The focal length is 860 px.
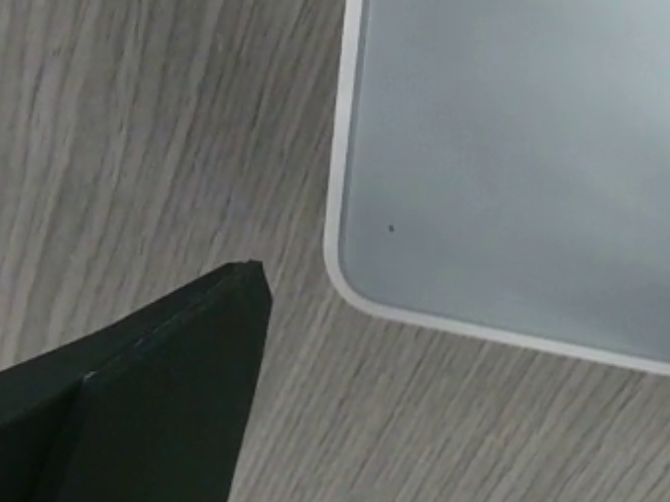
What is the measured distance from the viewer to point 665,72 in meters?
0.110

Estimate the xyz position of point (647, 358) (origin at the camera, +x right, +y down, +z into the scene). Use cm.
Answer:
(5.0, 1.8, 13.4)

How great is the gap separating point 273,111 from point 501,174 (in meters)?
0.049

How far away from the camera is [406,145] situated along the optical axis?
5.02 inches

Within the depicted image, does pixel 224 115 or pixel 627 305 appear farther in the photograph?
pixel 224 115

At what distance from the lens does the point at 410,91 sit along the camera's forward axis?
123 mm

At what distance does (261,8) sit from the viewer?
148mm

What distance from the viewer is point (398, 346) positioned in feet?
0.573

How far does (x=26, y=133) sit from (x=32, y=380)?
8.4cm

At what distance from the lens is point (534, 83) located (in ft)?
0.383

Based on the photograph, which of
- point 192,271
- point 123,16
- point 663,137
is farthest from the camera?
point 192,271

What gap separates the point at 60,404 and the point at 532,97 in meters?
0.070

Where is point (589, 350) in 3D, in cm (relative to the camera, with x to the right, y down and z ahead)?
(4.2, 1.6, 13.6)

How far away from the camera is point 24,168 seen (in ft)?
0.582

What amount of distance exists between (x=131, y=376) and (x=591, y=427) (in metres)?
0.103

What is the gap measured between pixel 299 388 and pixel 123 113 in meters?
0.066

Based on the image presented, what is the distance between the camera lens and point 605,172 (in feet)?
0.394

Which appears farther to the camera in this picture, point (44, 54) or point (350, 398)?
point (350, 398)

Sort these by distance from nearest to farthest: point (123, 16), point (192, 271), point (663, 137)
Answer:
point (663, 137) → point (123, 16) → point (192, 271)

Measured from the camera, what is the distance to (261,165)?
16.3 cm

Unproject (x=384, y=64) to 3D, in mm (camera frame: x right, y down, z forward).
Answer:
(7, -27, 122)

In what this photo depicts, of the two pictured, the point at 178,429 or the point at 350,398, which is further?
the point at 350,398

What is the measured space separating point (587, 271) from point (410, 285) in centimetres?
2.9
